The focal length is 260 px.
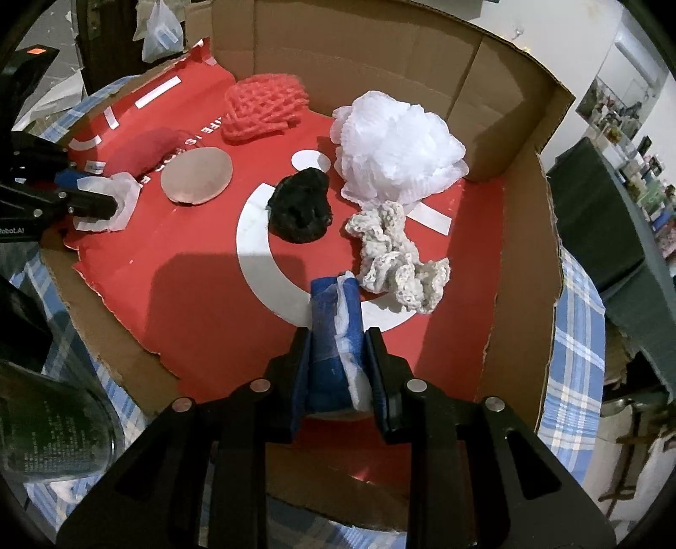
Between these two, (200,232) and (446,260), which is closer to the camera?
(446,260)

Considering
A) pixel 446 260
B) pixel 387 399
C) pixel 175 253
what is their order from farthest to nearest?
pixel 175 253
pixel 446 260
pixel 387 399

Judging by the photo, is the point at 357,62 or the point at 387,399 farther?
the point at 357,62

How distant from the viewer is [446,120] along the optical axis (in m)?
0.183

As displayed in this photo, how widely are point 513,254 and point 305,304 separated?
0.124 meters

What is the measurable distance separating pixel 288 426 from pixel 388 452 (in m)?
0.072

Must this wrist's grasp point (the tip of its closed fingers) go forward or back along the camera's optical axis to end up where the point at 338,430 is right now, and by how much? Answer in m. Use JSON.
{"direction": "back", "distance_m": 0.020}

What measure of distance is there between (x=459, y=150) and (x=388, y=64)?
101 millimetres

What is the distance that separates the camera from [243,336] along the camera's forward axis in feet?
0.416

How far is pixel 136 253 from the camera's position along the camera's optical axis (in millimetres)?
136

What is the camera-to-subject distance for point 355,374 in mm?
96

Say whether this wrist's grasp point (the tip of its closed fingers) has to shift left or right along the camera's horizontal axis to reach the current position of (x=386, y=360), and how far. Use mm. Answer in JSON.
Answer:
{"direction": "right", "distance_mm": 18}

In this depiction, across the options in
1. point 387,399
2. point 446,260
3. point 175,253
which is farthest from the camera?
point 175,253

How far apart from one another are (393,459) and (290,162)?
0.687ft

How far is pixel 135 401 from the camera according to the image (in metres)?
0.068

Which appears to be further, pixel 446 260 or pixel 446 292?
pixel 446 292

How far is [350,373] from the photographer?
3.79 inches

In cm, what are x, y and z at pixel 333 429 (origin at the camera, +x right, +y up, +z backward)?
(-0.1, -7.7, -11.0)

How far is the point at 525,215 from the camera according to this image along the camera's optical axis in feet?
0.418

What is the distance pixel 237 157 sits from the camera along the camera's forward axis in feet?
0.616

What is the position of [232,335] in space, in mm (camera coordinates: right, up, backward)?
(-54, -35, -126)

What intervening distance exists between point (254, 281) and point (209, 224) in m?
0.053

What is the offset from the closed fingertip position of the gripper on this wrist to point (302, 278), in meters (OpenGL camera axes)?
(-0.020, 0.031, -0.019)

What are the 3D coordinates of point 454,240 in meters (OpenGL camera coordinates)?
(0.088, 0.022, -0.180)

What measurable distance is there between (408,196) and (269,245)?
0.090 meters

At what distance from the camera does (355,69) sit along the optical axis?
0.596 feet

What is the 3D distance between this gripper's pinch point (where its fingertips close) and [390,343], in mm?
30
